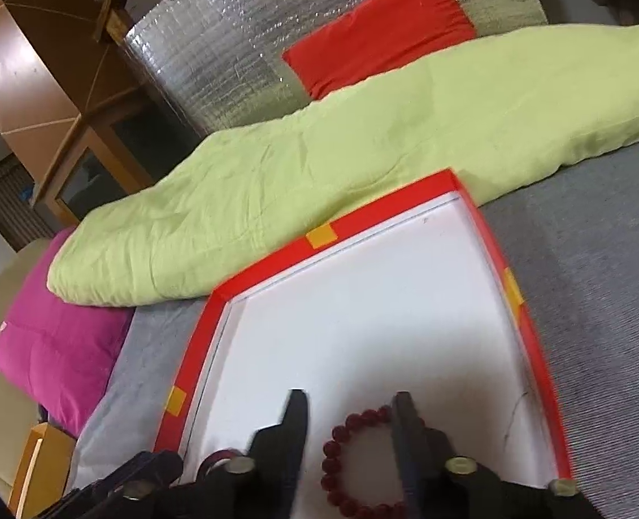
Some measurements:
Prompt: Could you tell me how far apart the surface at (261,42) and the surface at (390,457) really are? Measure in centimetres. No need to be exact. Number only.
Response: 91

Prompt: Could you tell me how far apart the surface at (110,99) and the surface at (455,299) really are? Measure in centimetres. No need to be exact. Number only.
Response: 100

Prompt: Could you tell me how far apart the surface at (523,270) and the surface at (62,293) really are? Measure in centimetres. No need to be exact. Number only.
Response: 59

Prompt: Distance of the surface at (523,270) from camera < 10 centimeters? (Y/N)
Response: N.

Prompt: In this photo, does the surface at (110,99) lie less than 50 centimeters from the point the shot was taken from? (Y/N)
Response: N.

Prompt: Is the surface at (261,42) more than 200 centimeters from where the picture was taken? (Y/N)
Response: N.

